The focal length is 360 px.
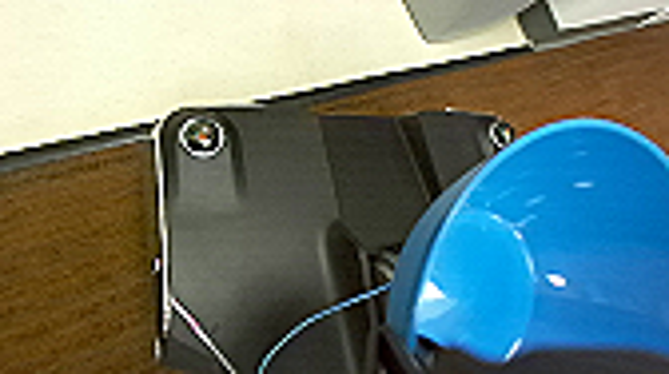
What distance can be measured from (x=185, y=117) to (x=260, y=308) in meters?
0.264

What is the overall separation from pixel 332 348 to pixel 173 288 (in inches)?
7.78

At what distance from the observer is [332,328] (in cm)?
43.8

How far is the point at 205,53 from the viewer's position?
84.8cm

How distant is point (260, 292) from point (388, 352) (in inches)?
12.09

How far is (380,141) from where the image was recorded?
64.9cm

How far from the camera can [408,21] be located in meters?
0.954

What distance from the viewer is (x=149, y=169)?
19.27 inches

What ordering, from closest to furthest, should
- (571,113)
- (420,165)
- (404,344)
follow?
(404,344)
(420,165)
(571,113)

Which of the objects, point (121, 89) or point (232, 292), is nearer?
point (232, 292)

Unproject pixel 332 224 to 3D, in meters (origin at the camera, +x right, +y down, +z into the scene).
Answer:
(-0.003, 0.052, 0.495)

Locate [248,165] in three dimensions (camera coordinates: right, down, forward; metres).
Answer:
(-0.117, -0.030, 0.493)

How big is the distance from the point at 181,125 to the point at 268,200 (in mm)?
150

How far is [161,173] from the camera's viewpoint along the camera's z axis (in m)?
0.447

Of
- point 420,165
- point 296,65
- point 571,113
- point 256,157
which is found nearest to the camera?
point 256,157

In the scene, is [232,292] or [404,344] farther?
[232,292]

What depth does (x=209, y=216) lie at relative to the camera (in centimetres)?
45.2

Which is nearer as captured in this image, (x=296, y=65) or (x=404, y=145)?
(x=404, y=145)

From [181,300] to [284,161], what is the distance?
0.221 meters

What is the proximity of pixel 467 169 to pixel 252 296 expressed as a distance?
42.2cm

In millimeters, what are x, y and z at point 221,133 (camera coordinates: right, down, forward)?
(-151, -71, 481)

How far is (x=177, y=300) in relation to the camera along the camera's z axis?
0.406m

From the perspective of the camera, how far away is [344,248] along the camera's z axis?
0.471 meters
